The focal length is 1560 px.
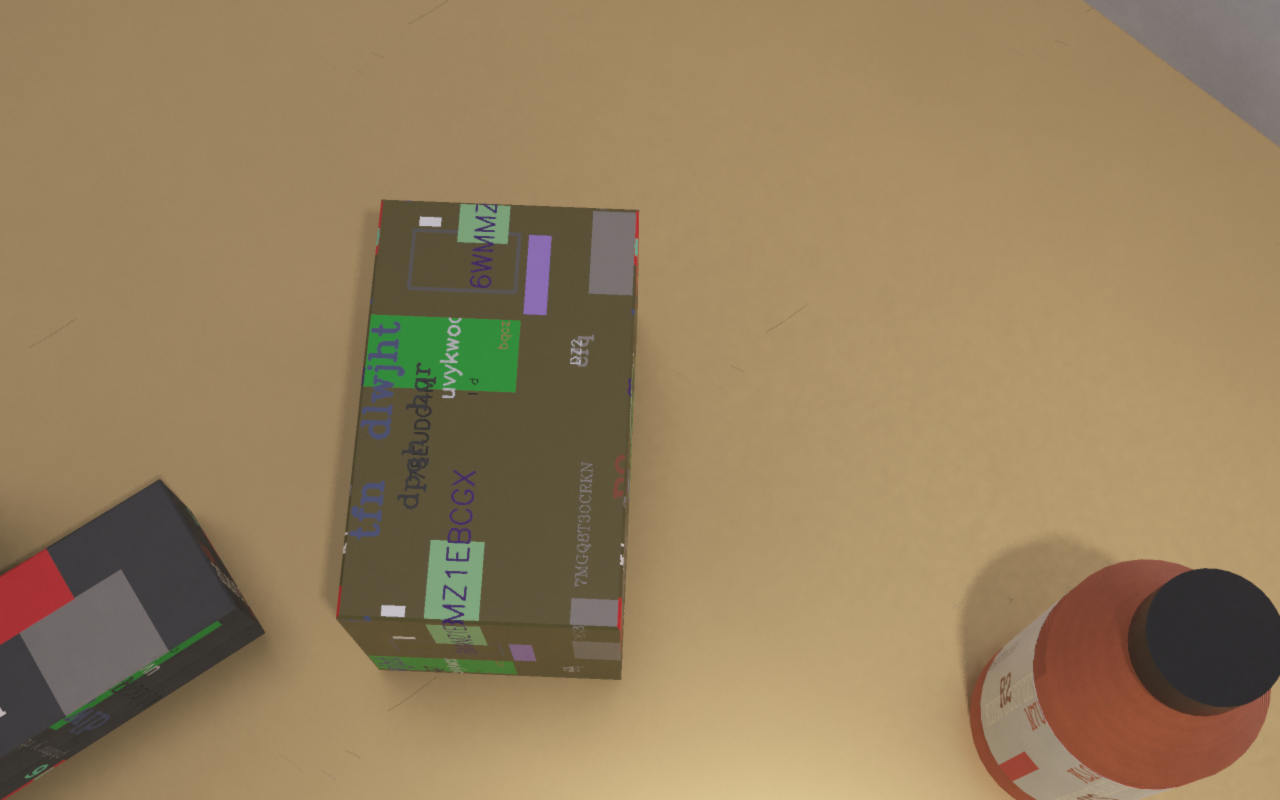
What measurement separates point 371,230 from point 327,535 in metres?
0.102

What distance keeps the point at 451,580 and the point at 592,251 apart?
97mm

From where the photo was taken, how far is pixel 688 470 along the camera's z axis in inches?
18.75

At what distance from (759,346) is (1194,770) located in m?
0.190

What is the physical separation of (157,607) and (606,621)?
0.129 meters

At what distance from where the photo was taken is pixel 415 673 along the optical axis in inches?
17.89

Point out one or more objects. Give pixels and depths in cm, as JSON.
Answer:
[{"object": "box", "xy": [494, 441], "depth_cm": 40.2}]

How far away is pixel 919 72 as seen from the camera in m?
0.525

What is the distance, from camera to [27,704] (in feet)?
1.361

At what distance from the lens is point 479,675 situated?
454 millimetres

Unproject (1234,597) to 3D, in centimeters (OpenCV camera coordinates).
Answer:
(12.8, 4.3, 33.6)

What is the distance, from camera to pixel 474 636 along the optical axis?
40.1cm

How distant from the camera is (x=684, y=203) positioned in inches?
19.97

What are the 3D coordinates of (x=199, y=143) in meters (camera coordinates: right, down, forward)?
(-0.145, -0.085, 0.513)

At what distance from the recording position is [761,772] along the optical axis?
0.446 meters

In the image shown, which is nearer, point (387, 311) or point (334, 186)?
point (387, 311)

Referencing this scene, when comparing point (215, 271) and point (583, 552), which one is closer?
point (583, 552)
